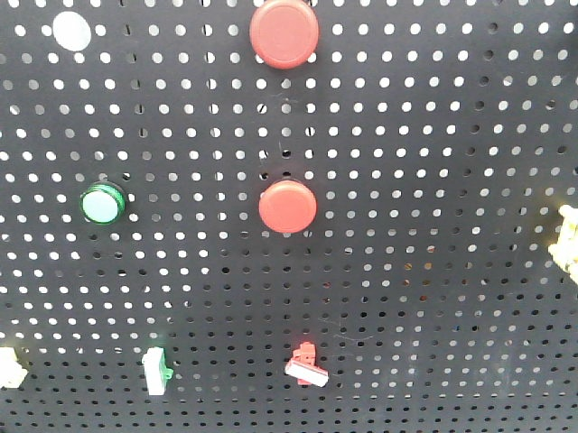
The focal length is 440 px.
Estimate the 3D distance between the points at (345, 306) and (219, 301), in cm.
10.3
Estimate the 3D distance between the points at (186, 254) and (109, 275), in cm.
6.4
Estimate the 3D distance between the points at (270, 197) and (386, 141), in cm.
8.8
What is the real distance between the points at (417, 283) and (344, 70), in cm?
17.9
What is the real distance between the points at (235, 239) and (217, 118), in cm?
9.2
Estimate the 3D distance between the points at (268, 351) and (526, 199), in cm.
23.7
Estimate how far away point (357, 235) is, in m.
0.334
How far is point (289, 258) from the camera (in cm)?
34.3
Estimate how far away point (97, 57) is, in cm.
27.5
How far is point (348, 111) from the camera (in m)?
0.293
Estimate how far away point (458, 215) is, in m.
0.332
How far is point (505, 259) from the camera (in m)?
0.350
